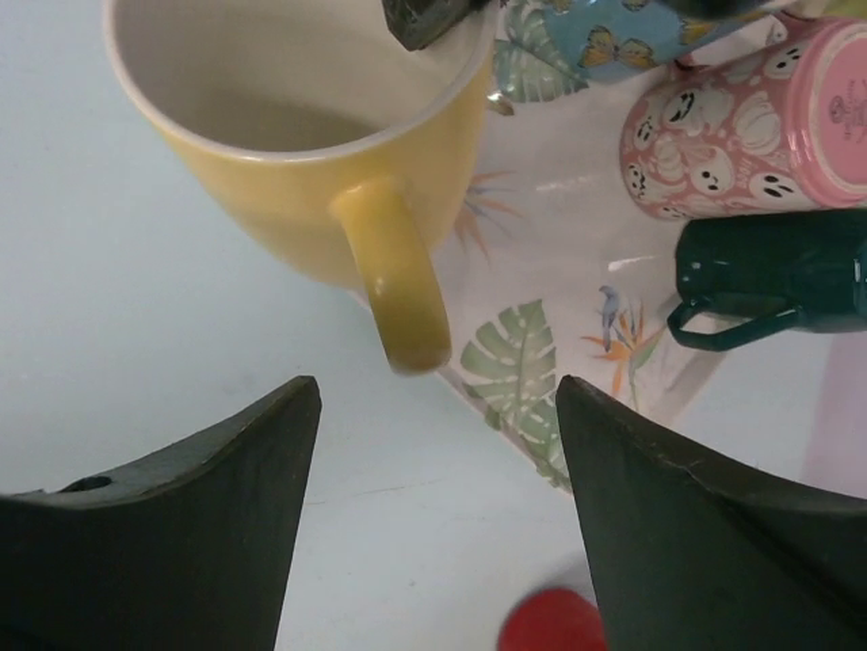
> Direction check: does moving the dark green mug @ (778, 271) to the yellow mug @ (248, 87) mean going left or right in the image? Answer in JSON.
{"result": "left"}
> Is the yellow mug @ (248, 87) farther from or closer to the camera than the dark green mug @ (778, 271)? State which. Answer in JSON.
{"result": "closer"}
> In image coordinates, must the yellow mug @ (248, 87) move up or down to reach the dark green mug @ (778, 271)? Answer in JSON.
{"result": "down"}
